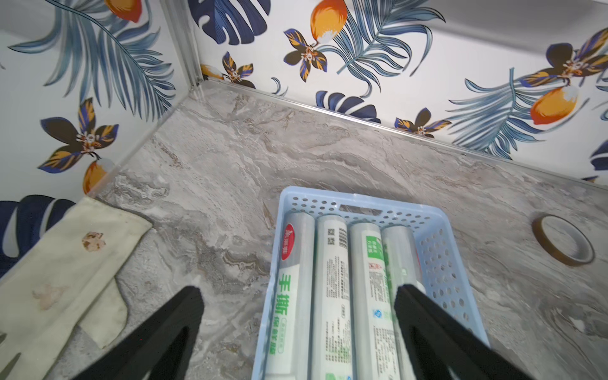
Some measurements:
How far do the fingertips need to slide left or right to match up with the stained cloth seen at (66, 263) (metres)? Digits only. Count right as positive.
-0.33
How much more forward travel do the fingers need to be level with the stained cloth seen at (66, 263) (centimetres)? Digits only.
16
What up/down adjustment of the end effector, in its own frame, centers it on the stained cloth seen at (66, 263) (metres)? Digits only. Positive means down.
0.15
